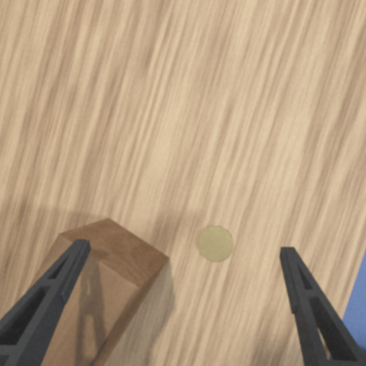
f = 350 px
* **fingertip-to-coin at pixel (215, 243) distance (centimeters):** 6
